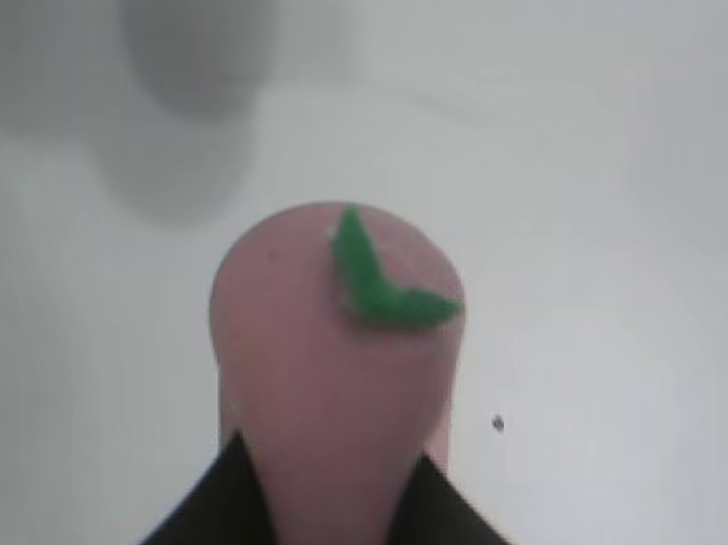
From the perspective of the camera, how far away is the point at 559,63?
254 millimetres

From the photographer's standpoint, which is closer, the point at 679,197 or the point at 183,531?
the point at 183,531

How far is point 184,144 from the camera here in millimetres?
253

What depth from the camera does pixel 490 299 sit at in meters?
0.265

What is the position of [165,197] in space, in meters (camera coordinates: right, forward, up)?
(-0.063, 0.256, 0.024)

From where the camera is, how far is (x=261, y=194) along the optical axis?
257 mm

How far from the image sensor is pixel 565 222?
262mm

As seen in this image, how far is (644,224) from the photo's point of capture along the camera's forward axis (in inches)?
10.38

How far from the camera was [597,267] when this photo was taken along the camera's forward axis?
265 millimetres

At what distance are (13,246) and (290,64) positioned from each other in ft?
0.344

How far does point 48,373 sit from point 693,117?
0.218m

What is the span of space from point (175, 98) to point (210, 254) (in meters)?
0.051

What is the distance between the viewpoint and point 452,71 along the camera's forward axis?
25.3cm

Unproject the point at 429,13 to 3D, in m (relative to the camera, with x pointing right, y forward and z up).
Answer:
(0.020, 0.250, 0.080)

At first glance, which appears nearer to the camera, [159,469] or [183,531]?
[183,531]

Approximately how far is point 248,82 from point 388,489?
0.608 ft

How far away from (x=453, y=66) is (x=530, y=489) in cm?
13.9

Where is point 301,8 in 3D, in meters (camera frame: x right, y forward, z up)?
(-0.019, 0.248, 0.081)

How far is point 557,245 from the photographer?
263 millimetres

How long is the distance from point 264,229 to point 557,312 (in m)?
0.097
